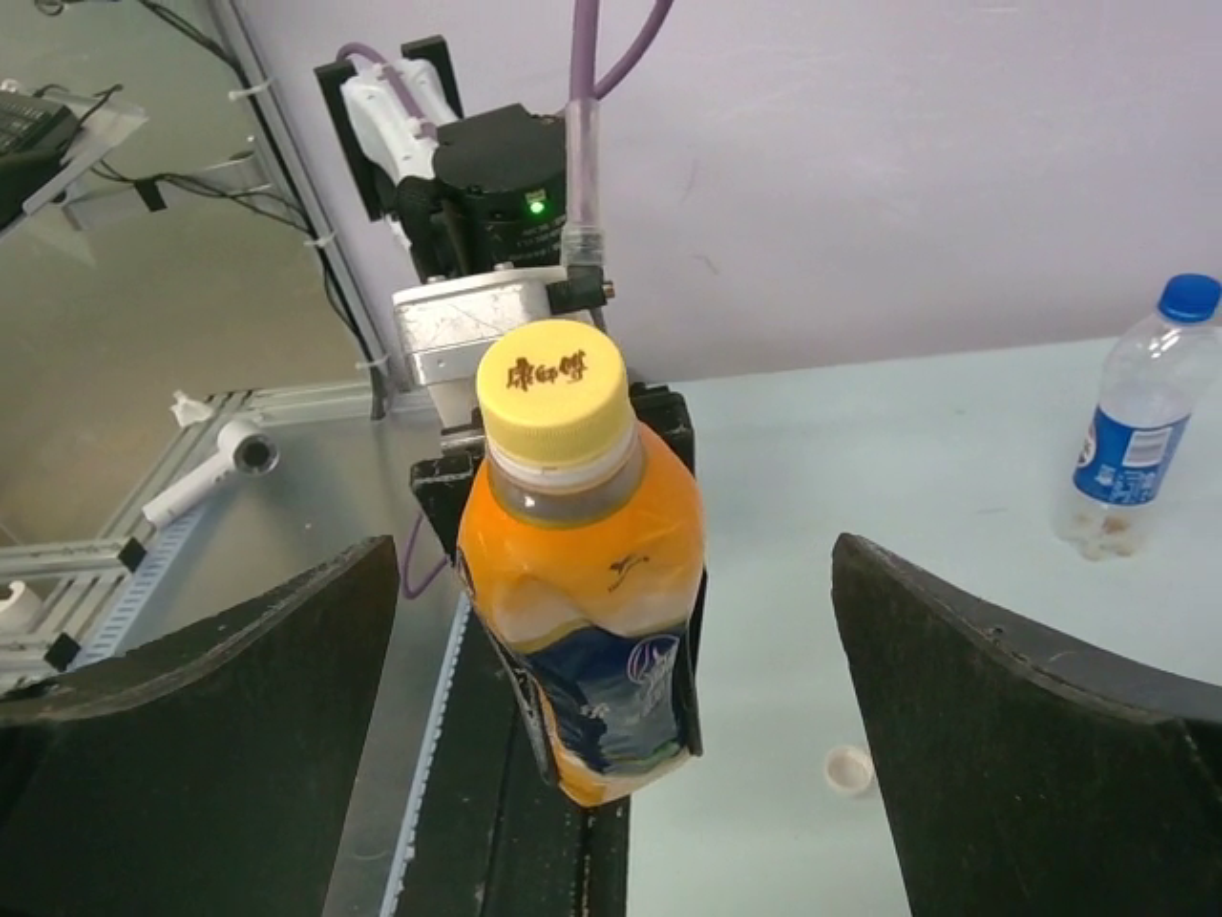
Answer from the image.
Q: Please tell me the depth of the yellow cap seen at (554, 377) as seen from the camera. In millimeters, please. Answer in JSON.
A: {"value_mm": 145}
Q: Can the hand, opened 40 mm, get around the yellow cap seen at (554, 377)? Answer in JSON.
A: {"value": true}
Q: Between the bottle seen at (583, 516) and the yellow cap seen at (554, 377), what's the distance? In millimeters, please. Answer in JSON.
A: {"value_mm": 31}
